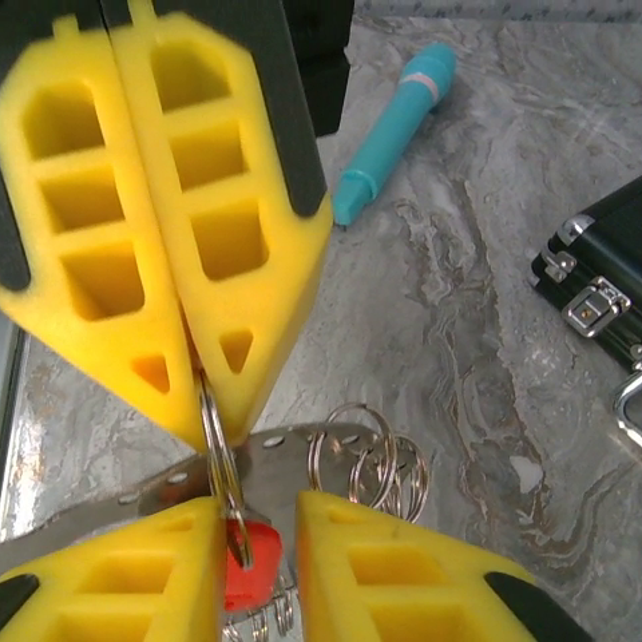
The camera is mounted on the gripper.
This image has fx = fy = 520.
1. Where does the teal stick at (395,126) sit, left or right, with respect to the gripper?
Right, that's it.
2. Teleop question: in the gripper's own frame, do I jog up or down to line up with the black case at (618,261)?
To aim directly at the black case at (618,261), the end effector must shift, in its own frame, down.
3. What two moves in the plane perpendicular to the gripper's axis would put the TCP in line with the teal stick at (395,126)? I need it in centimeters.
You'd move 11.4 cm to the right and 3.5 cm up.
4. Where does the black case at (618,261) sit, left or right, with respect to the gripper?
Right, that's it.
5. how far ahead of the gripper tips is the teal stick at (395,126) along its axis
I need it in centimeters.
38.6 cm or so.
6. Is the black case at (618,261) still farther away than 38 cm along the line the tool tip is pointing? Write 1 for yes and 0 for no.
0
